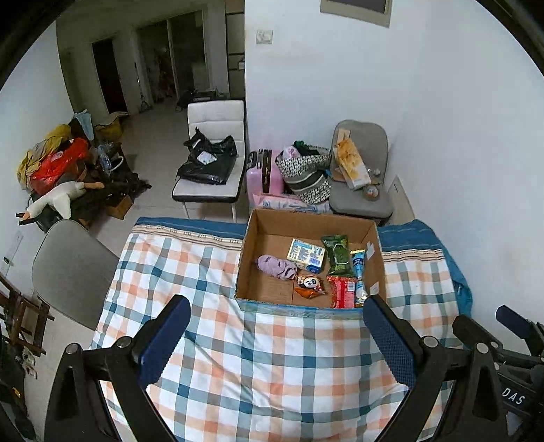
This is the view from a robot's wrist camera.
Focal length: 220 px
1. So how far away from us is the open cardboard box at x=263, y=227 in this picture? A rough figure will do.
61 centimeters
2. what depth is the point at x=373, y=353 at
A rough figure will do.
41 centimeters
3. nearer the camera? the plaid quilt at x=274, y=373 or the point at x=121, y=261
The plaid quilt at x=274, y=373
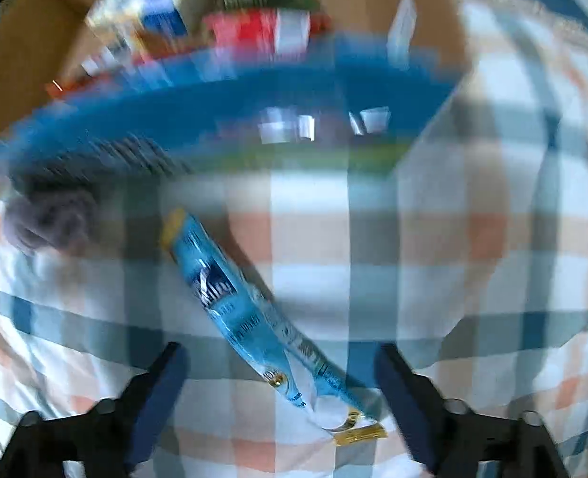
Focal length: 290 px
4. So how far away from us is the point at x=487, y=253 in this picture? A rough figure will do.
14 centimeters
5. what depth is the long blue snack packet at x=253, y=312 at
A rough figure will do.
14 centimeters
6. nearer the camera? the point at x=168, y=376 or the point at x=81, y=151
The point at x=168, y=376
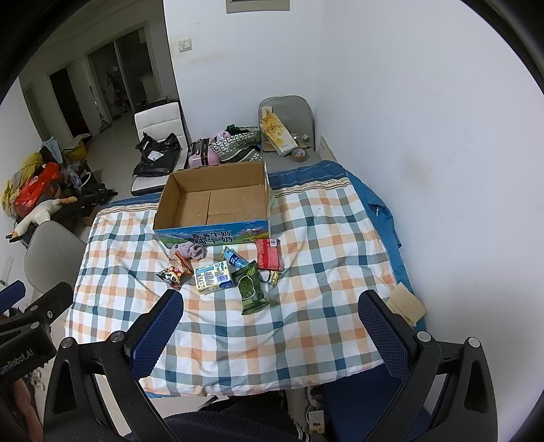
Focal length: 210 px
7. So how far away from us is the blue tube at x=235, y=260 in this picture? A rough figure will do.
56 centimeters
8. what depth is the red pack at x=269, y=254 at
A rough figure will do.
55 centimeters
